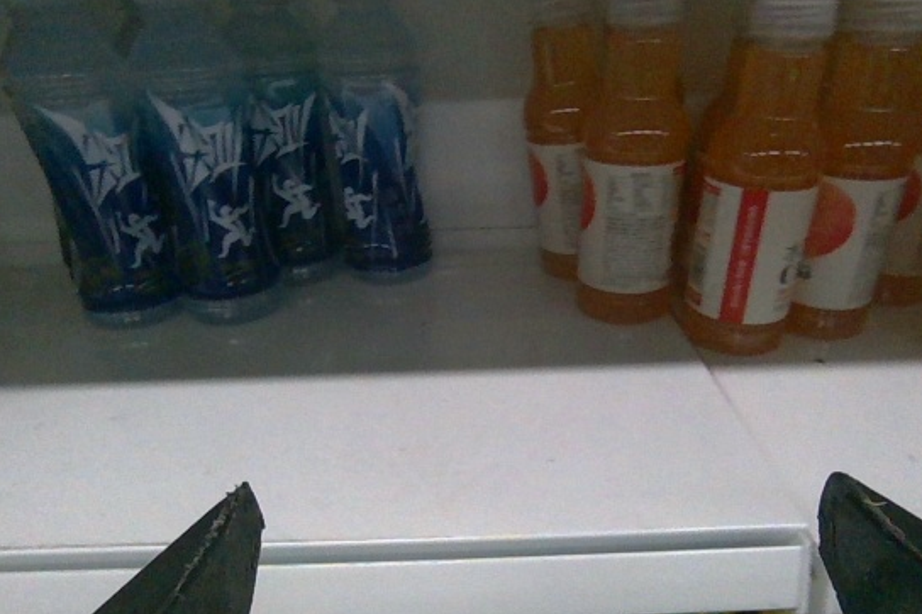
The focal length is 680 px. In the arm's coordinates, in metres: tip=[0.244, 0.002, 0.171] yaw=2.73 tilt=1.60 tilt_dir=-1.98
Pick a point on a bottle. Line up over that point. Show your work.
Bottle: at (868, 124)
Spot straight below the gripper: below the image
Gap right in the image ≈ 0.211 m
Gap up in the image ≈ 0.318 m
Image right, in the arm's axes = (cos(yaw), sin(yaw)) = (cos(2.73), sin(2.73)) = (-0.916, 0.400)
Image up, in the arm's axes = (-sin(yaw), cos(yaw)) = (-0.400, -0.916)
Move = gap right · image right + gap up · image up = 0.211 · (-0.916, 0.400) + 0.318 · (-0.400, -0.916) = (-0.320, -0.207) m
Target = tip + move = (0.244, 0.002) + (-0.320, -0.207) = (-0.076, -0.205) m
Length of the move = √((-0.320)² + (-0.207)²) = 0.381 m
Lined up before the move (within 0.02 m)? 0.381 ≥ 0.02, so no
